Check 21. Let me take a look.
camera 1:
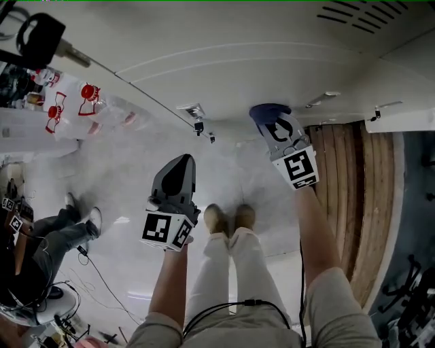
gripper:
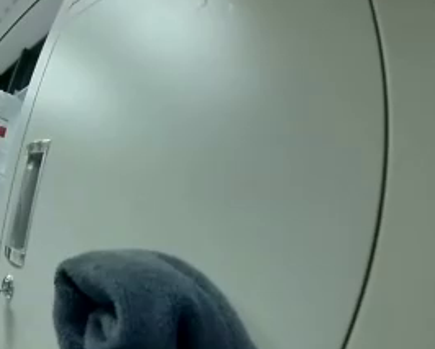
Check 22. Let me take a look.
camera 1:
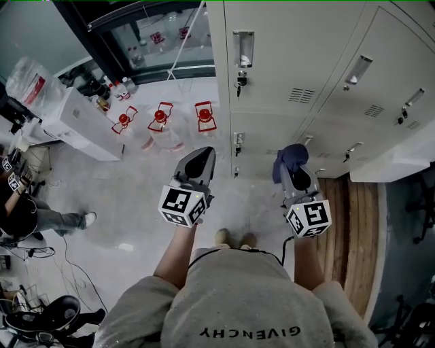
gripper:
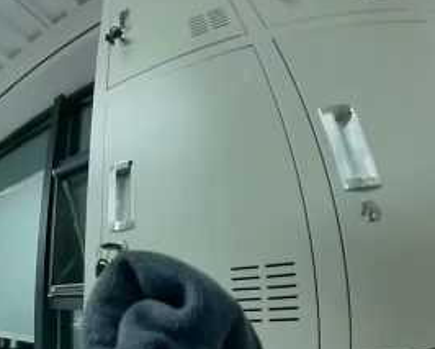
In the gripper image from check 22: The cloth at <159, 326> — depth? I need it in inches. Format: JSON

{"value_in": 3.0}

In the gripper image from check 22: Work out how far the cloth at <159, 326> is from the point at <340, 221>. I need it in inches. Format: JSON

{"value_in": 9.4}

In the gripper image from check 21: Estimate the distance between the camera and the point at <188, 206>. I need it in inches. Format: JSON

{"value_in": 4.1}

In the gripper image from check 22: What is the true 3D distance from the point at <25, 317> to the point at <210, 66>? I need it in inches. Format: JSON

{"value_in": 67.8}

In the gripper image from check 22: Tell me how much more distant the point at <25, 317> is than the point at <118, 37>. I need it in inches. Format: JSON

{"value_in": 22.5}

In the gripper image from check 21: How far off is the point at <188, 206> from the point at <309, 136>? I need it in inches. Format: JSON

{"value_in": 2.1}

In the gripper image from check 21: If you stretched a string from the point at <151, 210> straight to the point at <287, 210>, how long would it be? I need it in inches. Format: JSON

{"value_in": 2.3}

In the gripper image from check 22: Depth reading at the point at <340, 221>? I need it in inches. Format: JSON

{"value_in": 10.4}

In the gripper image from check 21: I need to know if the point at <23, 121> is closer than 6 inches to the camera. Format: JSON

{"value": false}

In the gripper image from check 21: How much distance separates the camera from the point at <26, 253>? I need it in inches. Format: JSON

{"value_in": 5.6}

